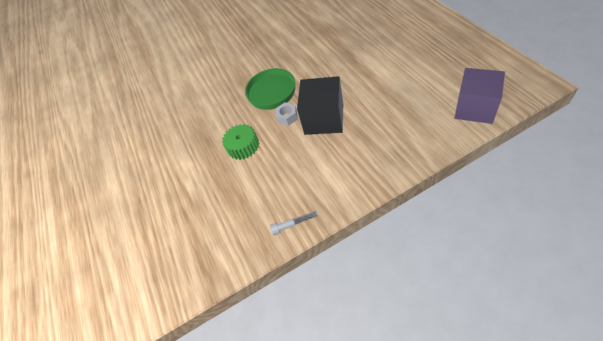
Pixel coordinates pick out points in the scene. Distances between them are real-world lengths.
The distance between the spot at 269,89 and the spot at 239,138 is 4 in.
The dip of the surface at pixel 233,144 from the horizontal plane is 0°.
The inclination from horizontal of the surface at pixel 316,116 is 90°.
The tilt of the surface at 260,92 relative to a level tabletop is 0°.
